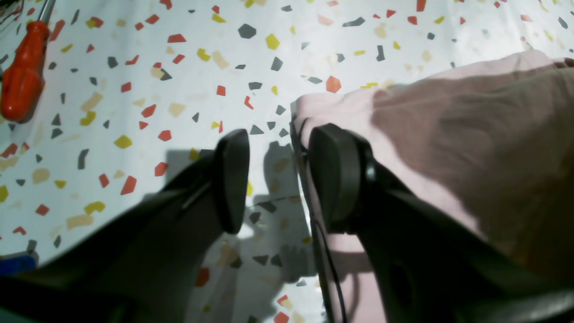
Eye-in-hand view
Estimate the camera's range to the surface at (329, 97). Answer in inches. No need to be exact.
It's about 7 inches away.
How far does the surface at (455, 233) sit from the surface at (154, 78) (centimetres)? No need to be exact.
Around 22 centimetres, point to point.
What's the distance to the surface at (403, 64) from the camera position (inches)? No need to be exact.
Depth: 8 inches.
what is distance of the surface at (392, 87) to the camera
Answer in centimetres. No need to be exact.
Roughly 19 centimetres from the viewpoint.
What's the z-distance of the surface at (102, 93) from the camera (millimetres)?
I'd say 187 millimetres.
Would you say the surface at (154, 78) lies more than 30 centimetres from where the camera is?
no
